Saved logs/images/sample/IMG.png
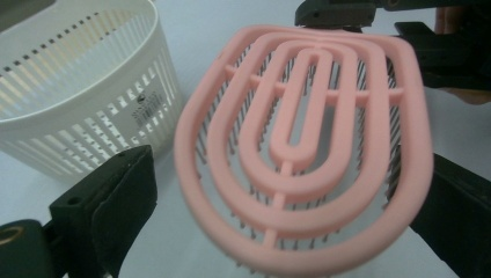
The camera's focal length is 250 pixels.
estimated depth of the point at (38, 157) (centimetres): 17.1
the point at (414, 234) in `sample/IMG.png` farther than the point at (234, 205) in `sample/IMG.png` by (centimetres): 11.9
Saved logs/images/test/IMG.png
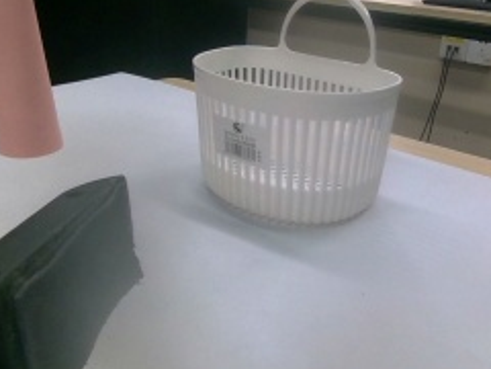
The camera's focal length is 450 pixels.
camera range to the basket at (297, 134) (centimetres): 28.2
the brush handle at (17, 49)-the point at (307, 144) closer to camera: brush handle at (17, 49)
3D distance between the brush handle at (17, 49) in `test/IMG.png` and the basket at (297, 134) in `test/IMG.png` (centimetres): 15.6
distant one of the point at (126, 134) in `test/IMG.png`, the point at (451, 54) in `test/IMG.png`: point at (451, 54) in `test/IMG.png`
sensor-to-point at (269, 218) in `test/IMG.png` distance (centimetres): 32.2
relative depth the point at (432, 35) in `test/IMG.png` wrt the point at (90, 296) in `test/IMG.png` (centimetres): 128.3
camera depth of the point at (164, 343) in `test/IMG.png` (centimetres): 22.8
